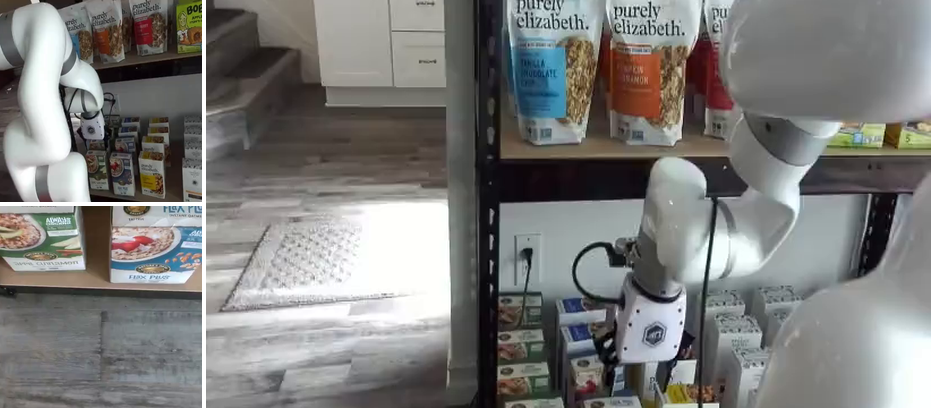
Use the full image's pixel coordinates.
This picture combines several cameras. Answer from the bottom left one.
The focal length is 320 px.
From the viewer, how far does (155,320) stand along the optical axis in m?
0.626

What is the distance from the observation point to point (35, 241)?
0.431m

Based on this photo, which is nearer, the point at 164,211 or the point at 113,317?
the point at 164,211

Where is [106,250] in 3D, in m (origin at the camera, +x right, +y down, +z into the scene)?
(0.009, -0.098, 0.567)

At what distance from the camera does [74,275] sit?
56.3 cm

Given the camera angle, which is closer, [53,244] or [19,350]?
[53,244]

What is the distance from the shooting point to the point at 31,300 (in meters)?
0.642

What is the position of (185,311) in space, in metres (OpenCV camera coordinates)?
(0.161, 0.009, 0.626)

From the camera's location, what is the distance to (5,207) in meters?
0.370

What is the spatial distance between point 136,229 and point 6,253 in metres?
0.210

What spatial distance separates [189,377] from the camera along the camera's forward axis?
1.987ft

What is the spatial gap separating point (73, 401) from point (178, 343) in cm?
22.4

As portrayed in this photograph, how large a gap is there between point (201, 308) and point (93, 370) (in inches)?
9.28

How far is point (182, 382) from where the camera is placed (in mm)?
605

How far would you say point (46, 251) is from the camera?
464 mm

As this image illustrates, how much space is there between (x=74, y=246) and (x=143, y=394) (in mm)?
309

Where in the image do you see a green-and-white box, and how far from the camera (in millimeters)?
[24, 218], 371 millimeters

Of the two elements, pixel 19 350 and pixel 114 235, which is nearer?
pixel 114 235

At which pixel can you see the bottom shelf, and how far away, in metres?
[95,278], 0.562 metres
